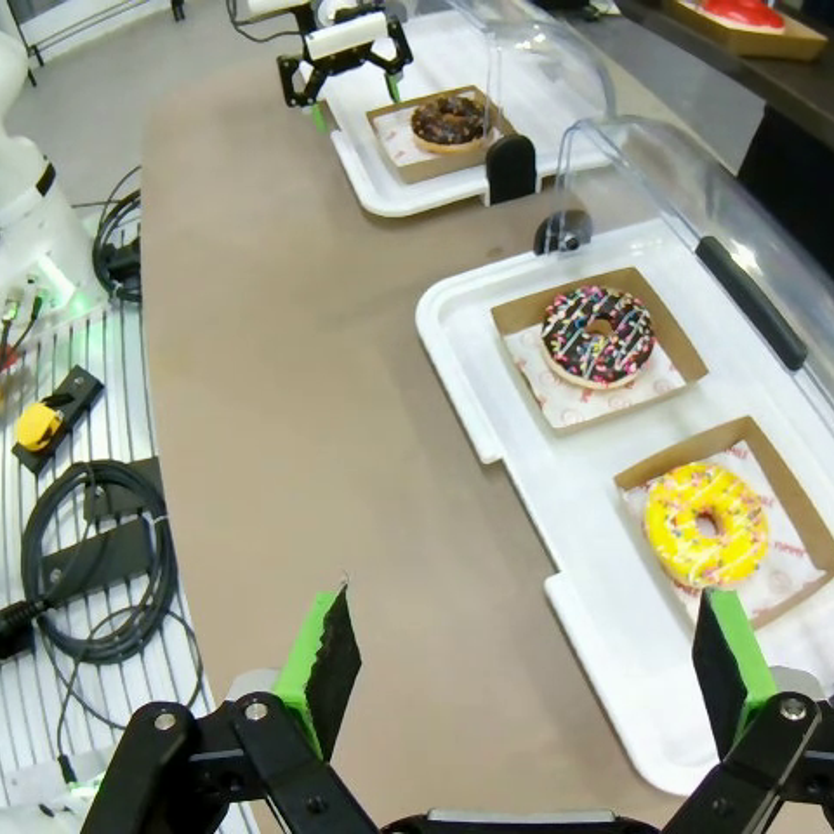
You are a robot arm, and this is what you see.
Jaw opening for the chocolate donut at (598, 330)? 9.0cm.
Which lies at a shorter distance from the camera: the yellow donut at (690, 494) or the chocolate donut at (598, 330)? The yellow donut.
